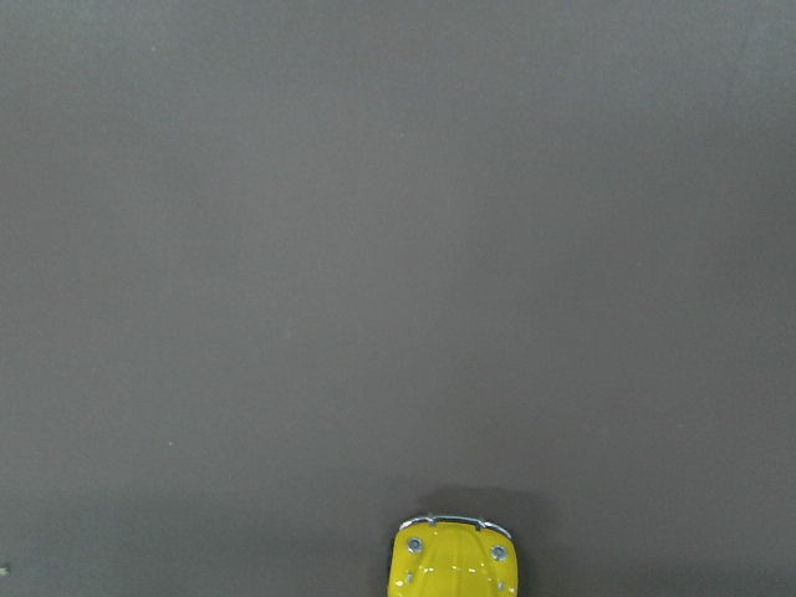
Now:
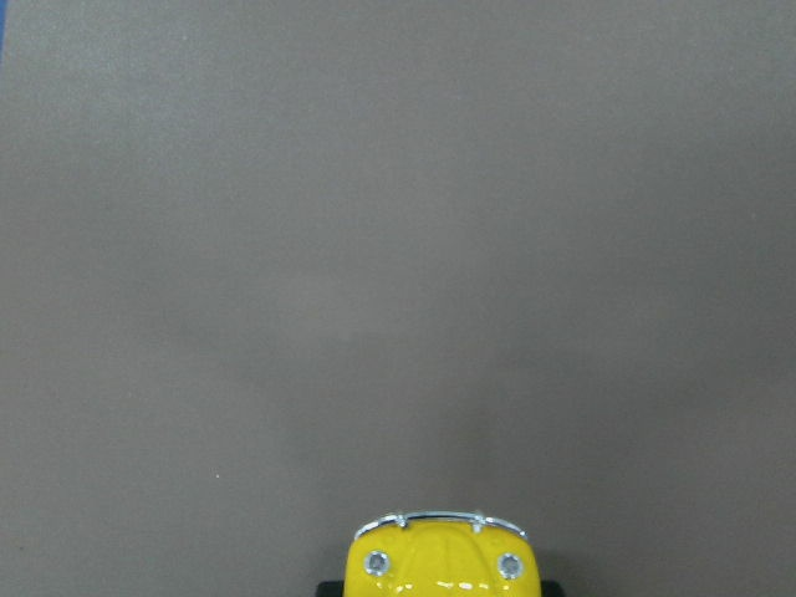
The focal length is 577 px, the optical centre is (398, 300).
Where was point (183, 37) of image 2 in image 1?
[152, 48]
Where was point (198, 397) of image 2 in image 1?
[156, 378]
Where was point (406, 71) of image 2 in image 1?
[357, 105]
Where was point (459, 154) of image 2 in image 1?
[398, 187]
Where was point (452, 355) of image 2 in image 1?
[377, 359]
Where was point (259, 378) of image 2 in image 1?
[210, 366]
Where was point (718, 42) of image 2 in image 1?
[632, 110]
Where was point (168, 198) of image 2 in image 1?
[134, 200]
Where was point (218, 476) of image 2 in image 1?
[171, 445]
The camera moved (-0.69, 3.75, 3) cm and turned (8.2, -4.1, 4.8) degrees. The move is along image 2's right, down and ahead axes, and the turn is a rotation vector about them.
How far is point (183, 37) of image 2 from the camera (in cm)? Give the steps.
Same point in image 1: (152, 48)
Lens distortion: small
Corrected for the turn = (152, 48) rotated by (-8.2, 4.1, -4.8) degrees = (194, 164)
Shift in y = 164 - 37 = 127 px
Pixels from centre = 164 - 300 = -136 px
Depth = (focal length * move down - pixels from centre * move ahead) / shift = (577 * 3.75 - (-136) * 3) / 127 = (2163.75 - (-408)) / 127 = 2571.75 / 127 = 20.2 cm
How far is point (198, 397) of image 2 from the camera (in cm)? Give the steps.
Same point in image 1: (156, 378)
Lens distortion: small
Corrected for the turn = (156, 378) rotated by (-8.2, 4.1, -4.8) degrees = (207, 480)
Shift in y = 480 - 397 = 83 px
Pixels from centre = 480 - 300 = 180 px
Depth = (focal length * move down - pixels from centre * move ahead) / shift = (577 * 3.75 - 180 * 3) / 83 = (2163.75 - 540) / 83 = 1623.75 / 83 = 19.6 cm
